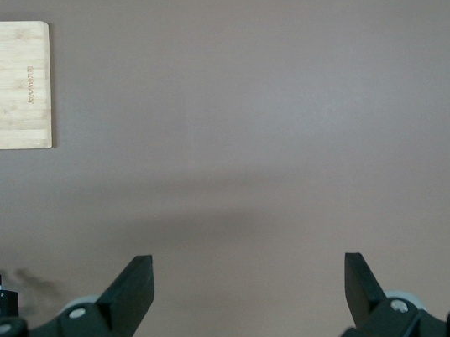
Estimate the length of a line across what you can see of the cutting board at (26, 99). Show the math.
Physical size: about 23.8 cm
Edges: (26, 21), (26, 147)
Apparent size = 147 - 21 = 126 px
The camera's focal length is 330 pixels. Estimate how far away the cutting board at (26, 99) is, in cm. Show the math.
Distance from the camera = focal length * physical size / apparent size = 330 * 23.8 / 126 = 62.3 cm
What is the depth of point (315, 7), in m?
0.616
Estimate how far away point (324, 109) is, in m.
0.619
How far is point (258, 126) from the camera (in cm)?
61.9
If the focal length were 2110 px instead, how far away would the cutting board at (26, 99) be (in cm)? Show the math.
Distance from the camera = focal length * physical size / apparent size = 2110 * 23.8 / 126 = 398.6 cm
